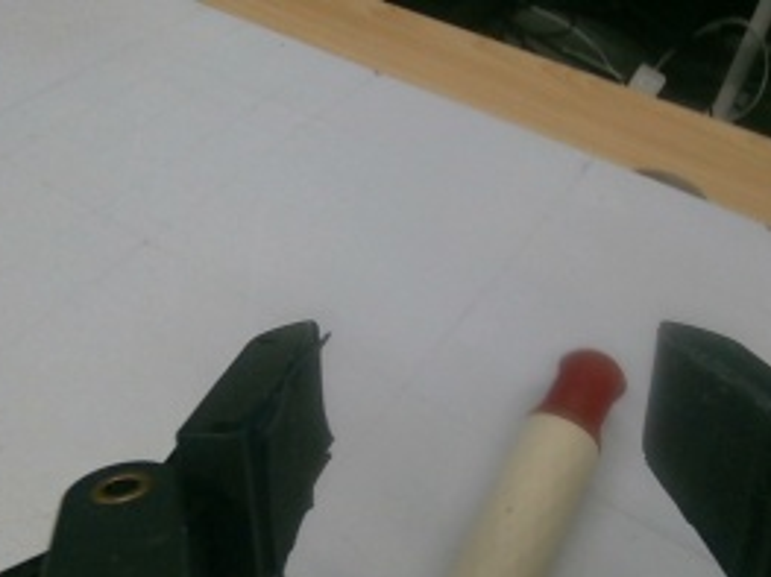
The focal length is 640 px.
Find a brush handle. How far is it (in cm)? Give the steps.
Pixel: (520, 528)
Edge pixels: (478, 519), (551, 556)
Size in pixels = sqrt((551 - 478)^2 + (556 - 519)^2) = 82 px
Real size ≈ 2.0 cm
Depth = focal length * real size / size in pixels = 640 * 2.0 / 82 = 15.6 cm
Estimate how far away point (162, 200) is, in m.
0.260
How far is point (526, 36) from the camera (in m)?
1.648
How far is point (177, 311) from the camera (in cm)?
22.6
